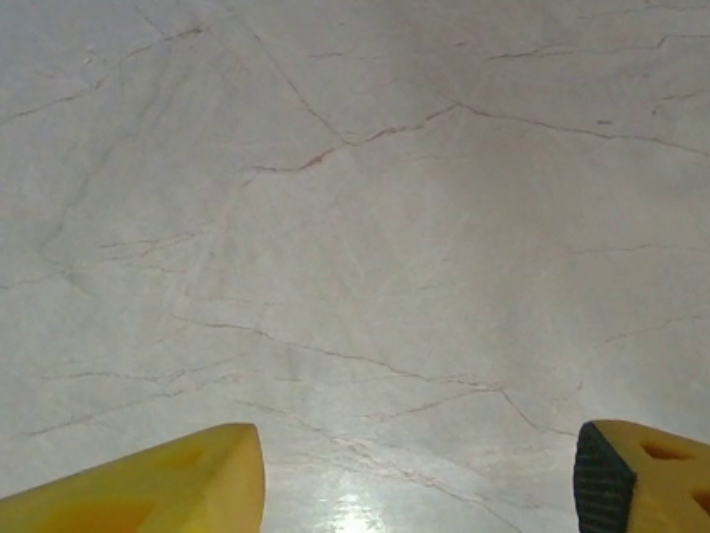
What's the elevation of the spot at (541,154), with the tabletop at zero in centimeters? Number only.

0.0

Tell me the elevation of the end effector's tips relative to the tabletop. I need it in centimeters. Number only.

10.8

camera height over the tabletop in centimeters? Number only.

19.7

